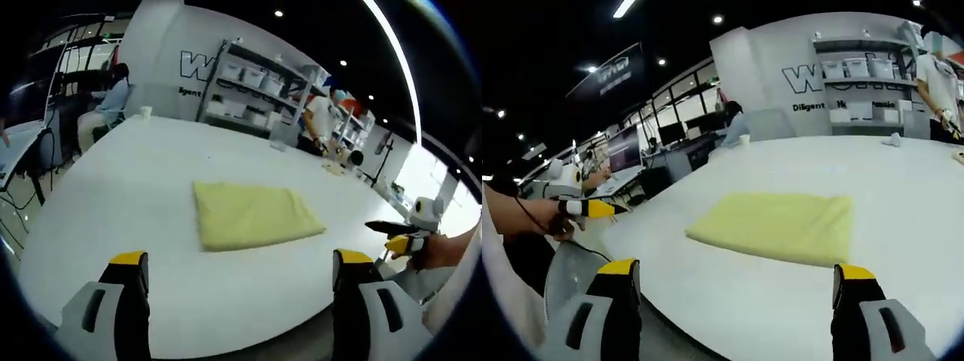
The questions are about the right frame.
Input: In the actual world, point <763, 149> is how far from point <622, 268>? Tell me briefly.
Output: Roughly 99.5 cm in a straight line.
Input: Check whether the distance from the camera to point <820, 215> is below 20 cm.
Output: No.
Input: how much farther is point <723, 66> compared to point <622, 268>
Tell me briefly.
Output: 241.6 cm.
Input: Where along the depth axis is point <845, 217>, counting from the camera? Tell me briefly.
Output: I'd say 28.3 cm.
